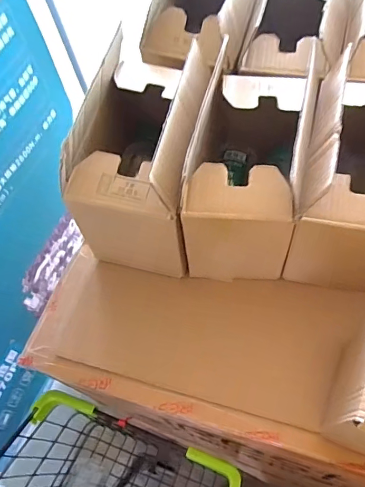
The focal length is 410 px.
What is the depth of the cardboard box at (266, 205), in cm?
54.1
